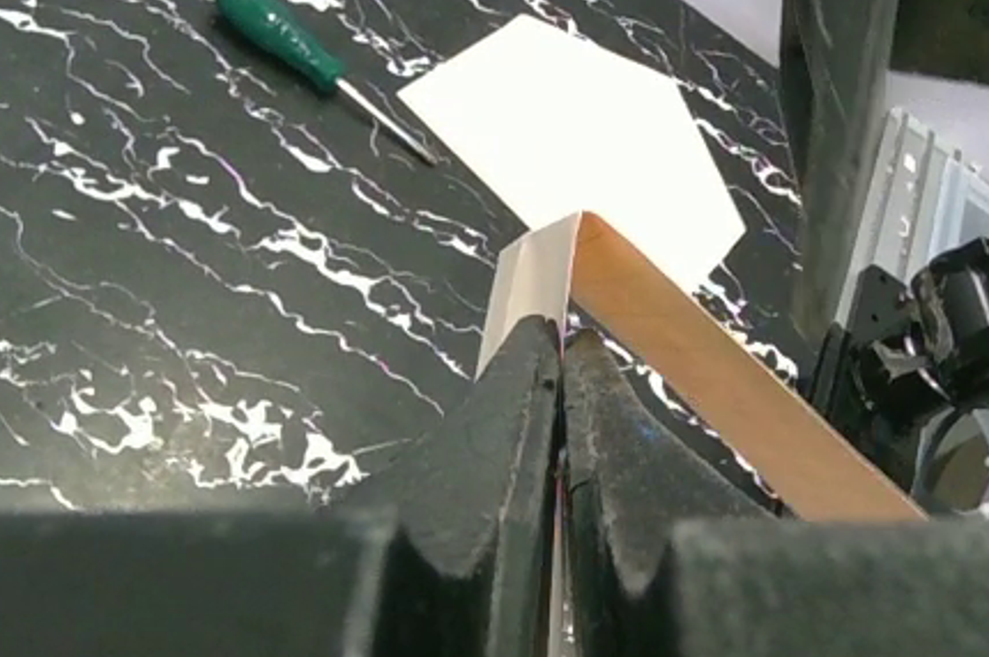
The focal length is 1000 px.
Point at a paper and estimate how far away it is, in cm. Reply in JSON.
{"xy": [560, 118], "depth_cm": 68.1}
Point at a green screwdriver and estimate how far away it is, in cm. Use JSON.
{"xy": [256, 12], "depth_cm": 58.0}
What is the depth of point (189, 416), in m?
0.466
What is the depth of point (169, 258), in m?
0.502
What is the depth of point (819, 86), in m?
0.169
